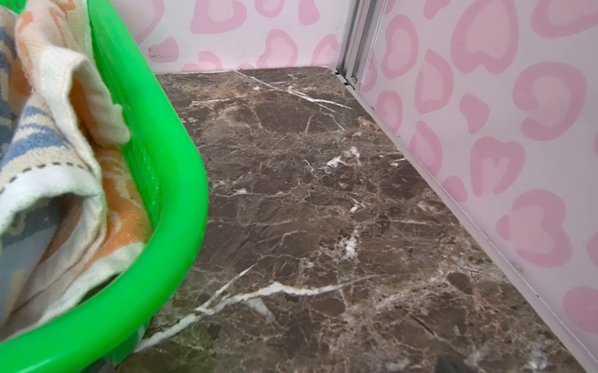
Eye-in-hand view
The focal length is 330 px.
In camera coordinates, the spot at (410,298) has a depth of 22.1 cm.
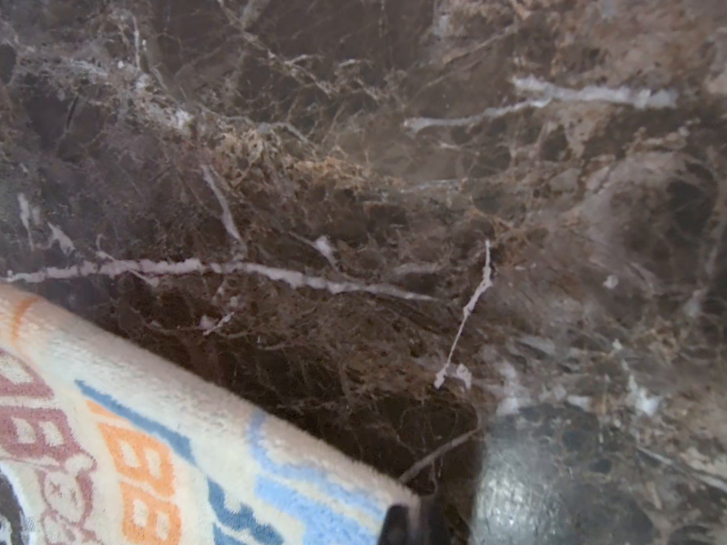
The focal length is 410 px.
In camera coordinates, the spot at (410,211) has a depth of 14.9 cm.
